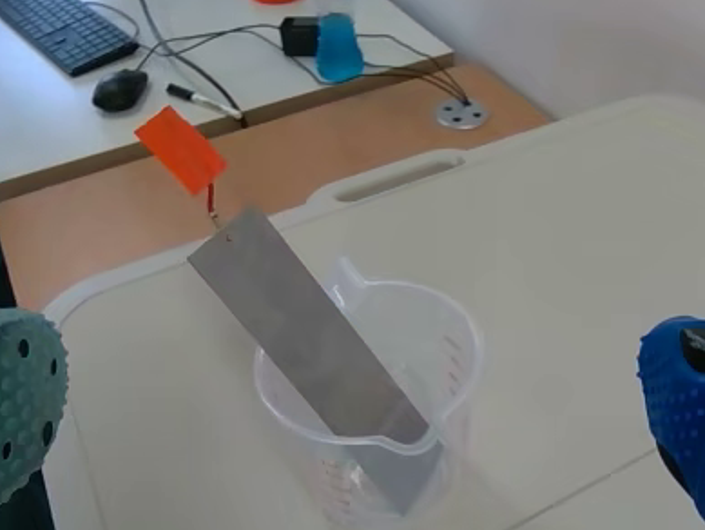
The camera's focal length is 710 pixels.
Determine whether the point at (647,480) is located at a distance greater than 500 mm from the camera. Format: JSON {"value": false}
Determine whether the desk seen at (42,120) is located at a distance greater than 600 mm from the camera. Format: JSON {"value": true}
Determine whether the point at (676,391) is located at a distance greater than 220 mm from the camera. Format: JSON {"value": false}
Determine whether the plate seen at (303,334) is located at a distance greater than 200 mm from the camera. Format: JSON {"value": true}
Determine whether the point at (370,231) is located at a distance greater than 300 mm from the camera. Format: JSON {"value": true}
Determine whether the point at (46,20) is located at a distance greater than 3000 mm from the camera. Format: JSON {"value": false}
